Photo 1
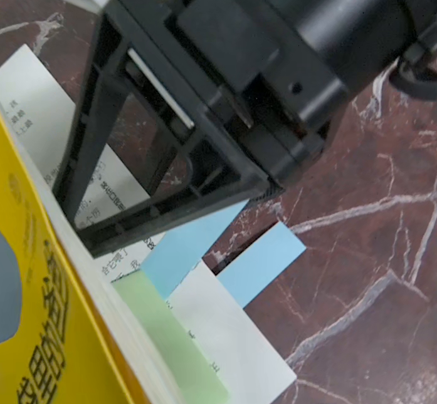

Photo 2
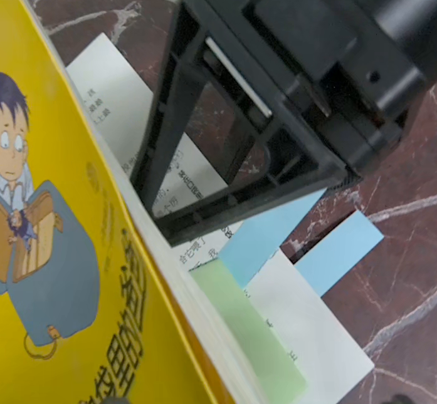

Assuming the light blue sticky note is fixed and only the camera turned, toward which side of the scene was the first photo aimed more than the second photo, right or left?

right

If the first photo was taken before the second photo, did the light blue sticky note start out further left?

yes

